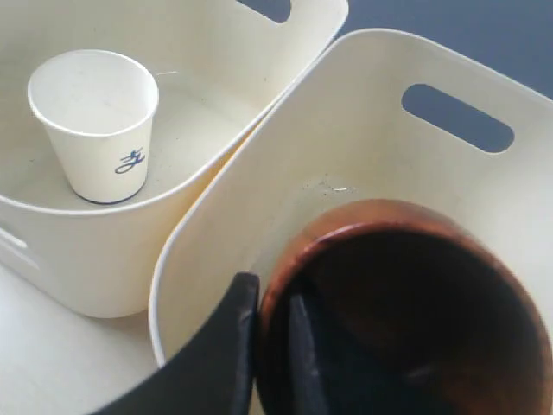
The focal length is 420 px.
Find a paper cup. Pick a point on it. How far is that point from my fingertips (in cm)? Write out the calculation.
Where the fingertips would meet: pixel (273, 302), depth ≈ 12.0 cm
Paper cup: pixel (95, 98), depth ≈ 27.4 cm
Ahead = object depth - fingertip depth = 27.4 - 12.0 = 15.4 cm
Right of the fingertips ≈ -11.4 cm
Down from the fingertips ≈ -9.0 cm
Distance = √(ahead² + right² + down²) = √(15.4² + (-11.4)² + (-9.0)²) = 21.2 cm
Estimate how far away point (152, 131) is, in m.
0.360
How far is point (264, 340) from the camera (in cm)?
8.4
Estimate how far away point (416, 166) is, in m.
0.338
